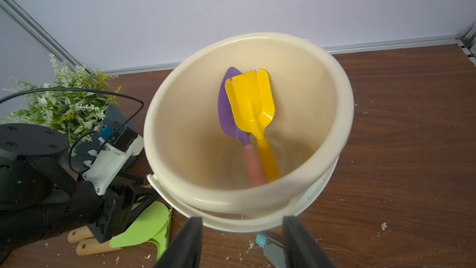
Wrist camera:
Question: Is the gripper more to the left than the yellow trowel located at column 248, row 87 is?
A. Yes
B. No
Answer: A

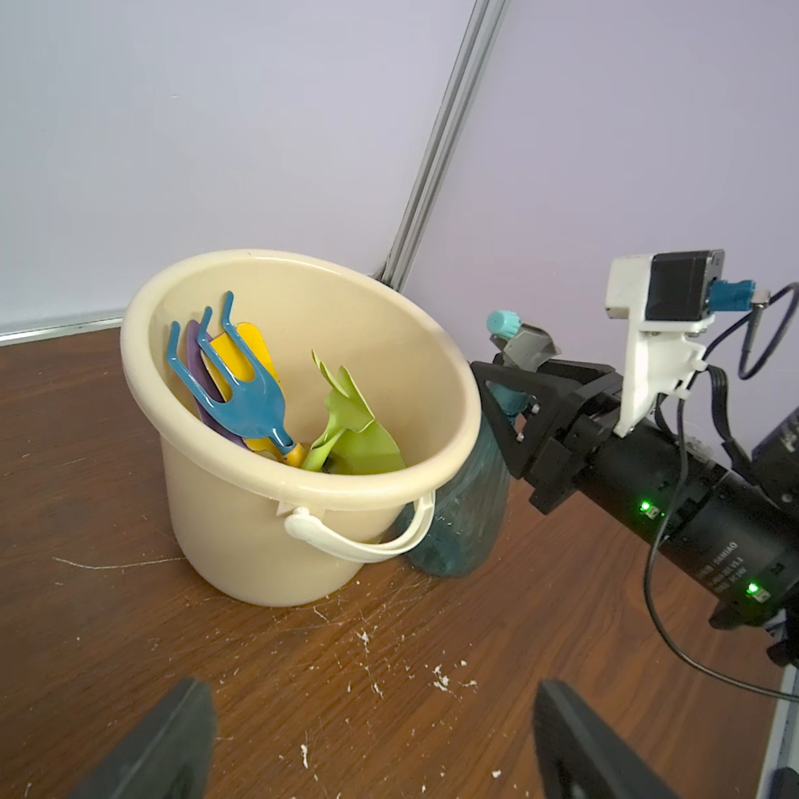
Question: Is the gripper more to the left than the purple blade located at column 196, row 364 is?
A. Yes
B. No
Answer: B

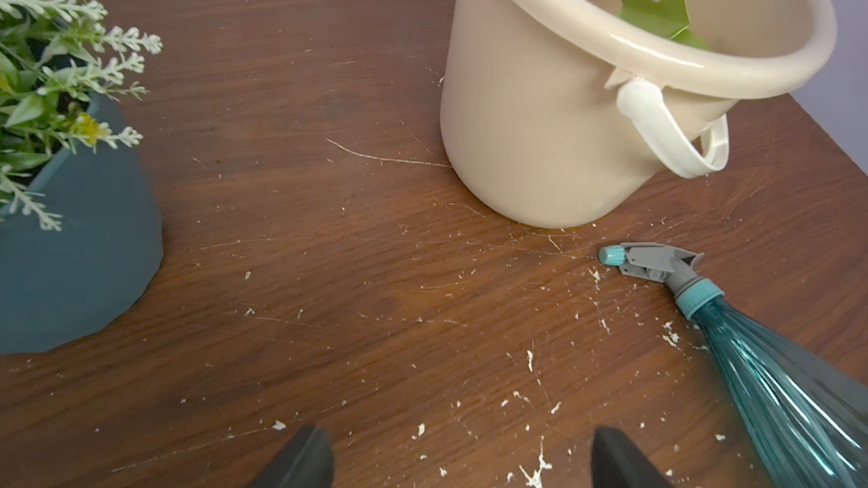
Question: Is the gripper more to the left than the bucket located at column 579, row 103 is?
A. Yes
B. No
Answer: A

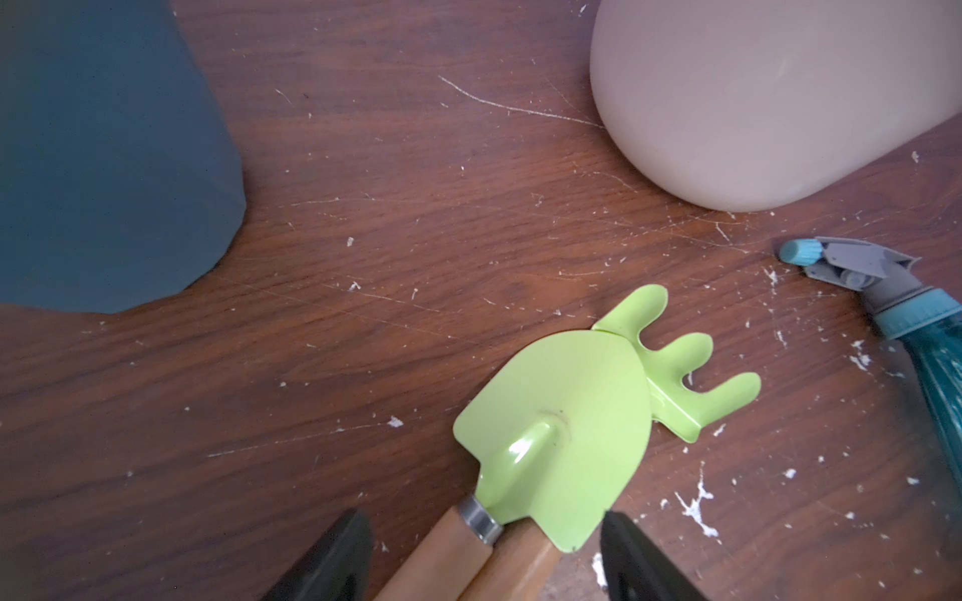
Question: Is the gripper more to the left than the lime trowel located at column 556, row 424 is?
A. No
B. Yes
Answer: B

